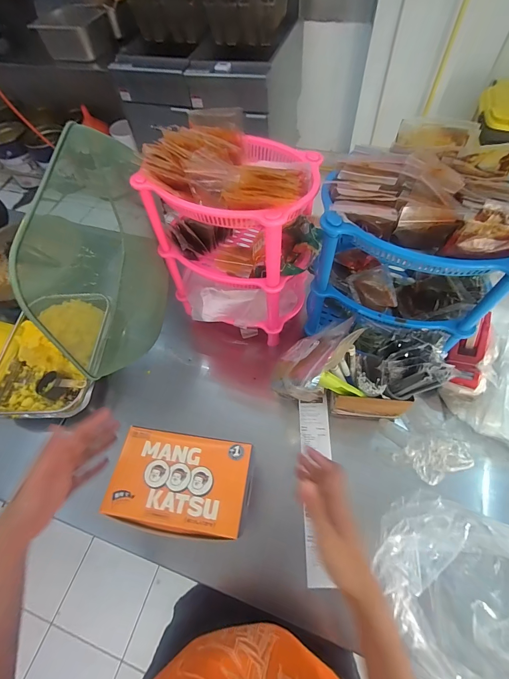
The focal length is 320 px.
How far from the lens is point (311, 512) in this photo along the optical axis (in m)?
0.348

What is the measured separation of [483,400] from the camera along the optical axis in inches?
23.45

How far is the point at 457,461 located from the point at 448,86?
7.450 feet

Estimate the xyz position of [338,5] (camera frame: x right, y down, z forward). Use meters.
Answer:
(0.457, -1.807, 1.707)

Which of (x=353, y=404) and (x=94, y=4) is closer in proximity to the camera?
(x=353, y=404)

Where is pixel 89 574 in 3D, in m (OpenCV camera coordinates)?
(-0.645, 0.919, 1.231)

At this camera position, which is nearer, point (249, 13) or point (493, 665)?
point (493, 665)

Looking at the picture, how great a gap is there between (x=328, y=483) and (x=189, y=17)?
1985 mm

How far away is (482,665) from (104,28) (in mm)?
2503

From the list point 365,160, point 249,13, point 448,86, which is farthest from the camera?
point 448,86

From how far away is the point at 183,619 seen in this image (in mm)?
631

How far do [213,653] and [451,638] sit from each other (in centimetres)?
35.4

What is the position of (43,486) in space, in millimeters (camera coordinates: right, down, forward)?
(-240, 167, 359)

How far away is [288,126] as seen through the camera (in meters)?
2.062

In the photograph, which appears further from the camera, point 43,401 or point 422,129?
point 43,401

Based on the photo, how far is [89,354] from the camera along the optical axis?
0.672 m

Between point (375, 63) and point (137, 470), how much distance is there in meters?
2.281

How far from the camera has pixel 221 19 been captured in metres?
1.447

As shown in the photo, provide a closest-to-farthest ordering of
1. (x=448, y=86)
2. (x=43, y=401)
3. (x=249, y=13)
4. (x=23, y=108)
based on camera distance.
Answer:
1. (x=43, y=401)
2. (x=249, y=13)
3. (x=448, y=86)
4. (x=23, y=108)

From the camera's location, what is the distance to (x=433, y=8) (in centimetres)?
145.1

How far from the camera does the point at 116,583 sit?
1.239 meters

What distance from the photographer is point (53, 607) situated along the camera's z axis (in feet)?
3.801

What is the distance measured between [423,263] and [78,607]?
5.294 ft
